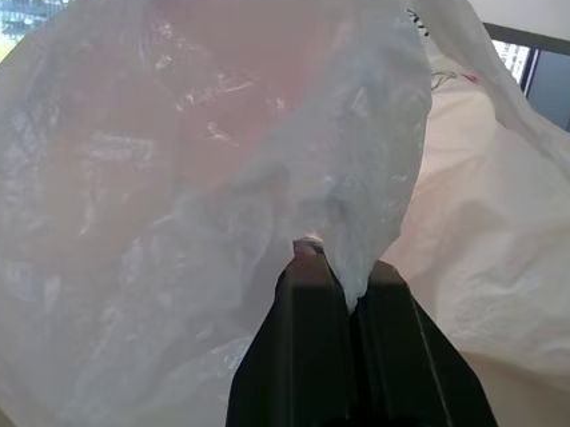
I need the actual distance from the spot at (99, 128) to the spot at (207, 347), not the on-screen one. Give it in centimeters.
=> Somewhere around 7.6 centimeters.
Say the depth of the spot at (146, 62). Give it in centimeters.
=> Looks like 14.7 centimeters.
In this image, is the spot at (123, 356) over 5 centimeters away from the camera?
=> yes
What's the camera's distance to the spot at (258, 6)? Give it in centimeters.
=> 14.0 centimeters from the camera.
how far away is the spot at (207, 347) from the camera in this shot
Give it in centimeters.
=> Estimated at 10.5 centimeters.
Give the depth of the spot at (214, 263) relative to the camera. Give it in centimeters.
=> It's roughly 10.6 centimeters from the lens.
